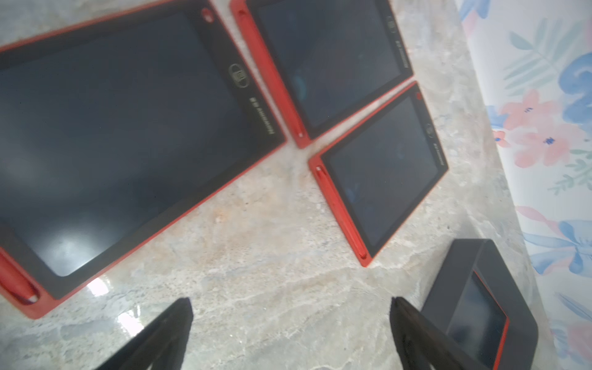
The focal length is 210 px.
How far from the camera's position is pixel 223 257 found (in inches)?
7.39

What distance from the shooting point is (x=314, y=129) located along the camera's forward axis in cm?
23.0

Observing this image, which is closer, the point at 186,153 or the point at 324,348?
the point at 186,153

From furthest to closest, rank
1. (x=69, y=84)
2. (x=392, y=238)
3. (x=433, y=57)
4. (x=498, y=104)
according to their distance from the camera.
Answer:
(x=498, y=104)
(x=433, y=57)
(x=392, y=238)
(x=69, y=84)

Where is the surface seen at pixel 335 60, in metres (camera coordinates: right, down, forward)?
(0.052, -0.143, 0.245)

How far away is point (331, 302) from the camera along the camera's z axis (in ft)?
0.78

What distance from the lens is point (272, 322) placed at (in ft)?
0.68

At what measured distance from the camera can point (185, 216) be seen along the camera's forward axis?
17.6 centimetres

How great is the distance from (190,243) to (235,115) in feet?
0.37

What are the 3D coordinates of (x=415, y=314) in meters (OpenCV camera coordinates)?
(0.047, 0.045, 0.079)

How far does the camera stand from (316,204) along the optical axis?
0.23m

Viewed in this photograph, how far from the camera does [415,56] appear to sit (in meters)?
0.32

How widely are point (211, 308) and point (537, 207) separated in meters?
0.66

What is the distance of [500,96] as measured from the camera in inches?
15.97

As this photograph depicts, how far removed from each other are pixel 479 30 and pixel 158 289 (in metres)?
0.62

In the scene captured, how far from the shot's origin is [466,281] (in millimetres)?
286

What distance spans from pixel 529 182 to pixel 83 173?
0.71m

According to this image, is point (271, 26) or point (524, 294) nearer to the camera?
point (271, 26)

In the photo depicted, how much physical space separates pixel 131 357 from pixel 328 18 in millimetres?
309

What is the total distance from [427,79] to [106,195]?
42.6 cm

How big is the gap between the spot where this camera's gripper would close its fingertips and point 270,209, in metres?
0.12

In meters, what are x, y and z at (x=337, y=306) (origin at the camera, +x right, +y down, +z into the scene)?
(0.053, 0.128, 0.241)

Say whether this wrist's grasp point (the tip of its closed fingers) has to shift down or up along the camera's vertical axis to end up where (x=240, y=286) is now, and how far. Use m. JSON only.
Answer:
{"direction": "down", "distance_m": 0.035}

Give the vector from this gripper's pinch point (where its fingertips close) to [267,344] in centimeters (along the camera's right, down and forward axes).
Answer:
(-2.4, 9.2, 10.8)

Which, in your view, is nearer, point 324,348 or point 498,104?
point 324,348

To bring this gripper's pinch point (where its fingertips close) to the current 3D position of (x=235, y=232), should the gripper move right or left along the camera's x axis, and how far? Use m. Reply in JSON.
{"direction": "left", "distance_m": 0.053}

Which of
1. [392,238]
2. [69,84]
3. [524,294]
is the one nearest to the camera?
[69,84]
